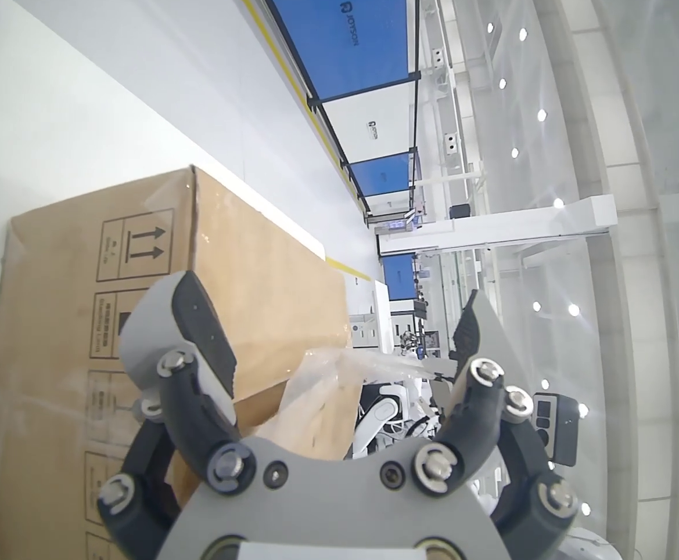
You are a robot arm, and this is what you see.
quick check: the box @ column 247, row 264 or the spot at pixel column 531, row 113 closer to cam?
the box @ column 247, row 264
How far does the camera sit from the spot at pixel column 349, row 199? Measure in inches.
approximately 169.4 in
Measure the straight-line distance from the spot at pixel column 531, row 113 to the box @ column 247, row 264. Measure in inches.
approximately 262.8 in
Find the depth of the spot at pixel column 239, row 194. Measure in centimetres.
approximately 45.4 cm
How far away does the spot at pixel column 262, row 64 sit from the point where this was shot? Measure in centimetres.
approximately 187.6 cm
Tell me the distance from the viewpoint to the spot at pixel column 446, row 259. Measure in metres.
approximately 6.669 m
